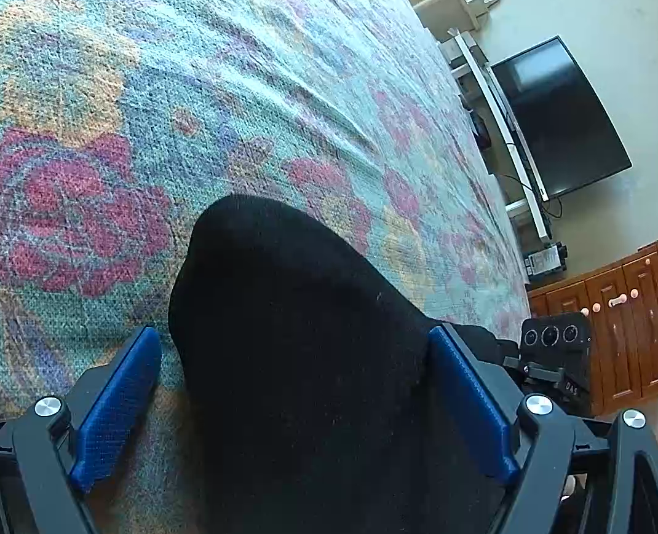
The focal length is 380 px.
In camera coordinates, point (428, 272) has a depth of 31.3 cm.
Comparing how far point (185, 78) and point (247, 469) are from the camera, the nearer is point (247, 469).
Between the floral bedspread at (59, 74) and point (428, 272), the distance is 29.2 cm.
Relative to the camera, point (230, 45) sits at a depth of 18.0 cm.
